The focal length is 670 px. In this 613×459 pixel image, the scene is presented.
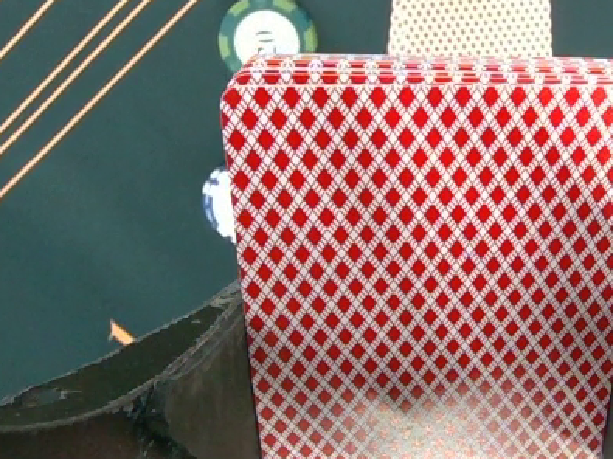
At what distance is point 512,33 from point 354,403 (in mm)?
207

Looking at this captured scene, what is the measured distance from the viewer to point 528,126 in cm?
9.2

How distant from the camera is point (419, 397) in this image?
11.5 centimetres

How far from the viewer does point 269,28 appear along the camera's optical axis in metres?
0.284

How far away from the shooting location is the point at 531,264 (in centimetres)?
10.2

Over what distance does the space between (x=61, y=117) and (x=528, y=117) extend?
27.5 cm

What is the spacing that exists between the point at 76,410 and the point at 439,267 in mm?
54

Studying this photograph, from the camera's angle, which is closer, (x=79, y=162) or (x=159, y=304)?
(x=79, y=162)

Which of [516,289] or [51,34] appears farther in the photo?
[51,34]

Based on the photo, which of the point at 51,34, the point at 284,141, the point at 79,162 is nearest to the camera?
the point at 284,141

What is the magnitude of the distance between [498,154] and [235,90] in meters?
0.038

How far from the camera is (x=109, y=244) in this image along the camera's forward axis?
1.144 ft

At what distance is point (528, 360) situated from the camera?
110 mm

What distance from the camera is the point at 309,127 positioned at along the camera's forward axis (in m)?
0.096

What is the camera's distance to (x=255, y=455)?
11.5 cm

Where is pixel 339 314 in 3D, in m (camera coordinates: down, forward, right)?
(0.013, 0.109, 0.006)

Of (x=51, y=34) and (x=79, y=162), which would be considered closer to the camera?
(x=51, y=34)

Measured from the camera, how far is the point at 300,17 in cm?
28.1

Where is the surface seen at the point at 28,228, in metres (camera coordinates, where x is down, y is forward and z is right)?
(-0.001, 0.353, -0.129)

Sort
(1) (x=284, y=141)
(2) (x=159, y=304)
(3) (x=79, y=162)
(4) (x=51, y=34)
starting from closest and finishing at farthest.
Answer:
1. (1) (x=284, y=141)
2. (4) (x=51, y=34)
3. (3) (x=79, y=162)
4. (2) (x=159, y=304)

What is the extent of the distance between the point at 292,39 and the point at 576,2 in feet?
0.396

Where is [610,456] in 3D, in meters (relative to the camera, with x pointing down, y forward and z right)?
(0.042, 0.116, 0.055)
